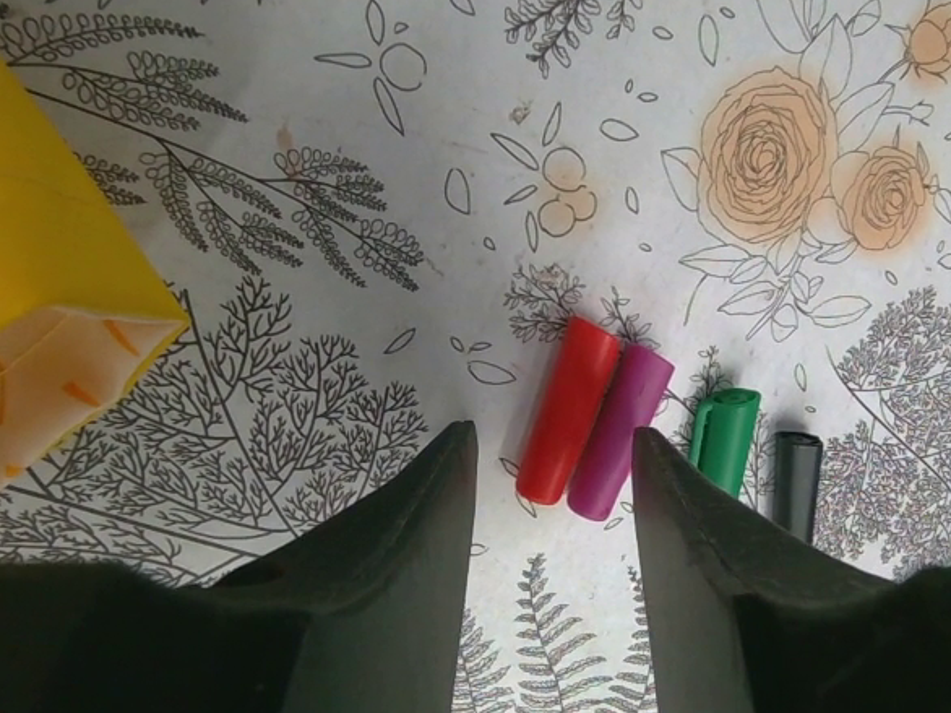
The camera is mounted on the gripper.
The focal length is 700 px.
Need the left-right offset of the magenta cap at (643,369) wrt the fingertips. With respect to the gripper tips, the lateral displacement of the magenta cap at (643,369) is 1.9 cm to the right.
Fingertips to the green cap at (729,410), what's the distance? Straight-line range from the fingertips to the green cap at (729,410): 4.5 cm.
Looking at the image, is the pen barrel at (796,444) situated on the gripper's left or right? From the hand's current position, the pen barrel at (796,444) is to the right.
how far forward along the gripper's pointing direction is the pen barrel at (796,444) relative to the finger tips The forward distance from the fingertips along the gripper's axis to the pen barrel at (796,444) is 1.7 cm.
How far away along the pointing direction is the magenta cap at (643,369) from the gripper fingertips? To be level with the magenta cap at (643,369), the gripper must still advance 1.4 cm.
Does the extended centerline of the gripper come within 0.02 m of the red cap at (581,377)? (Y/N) Y
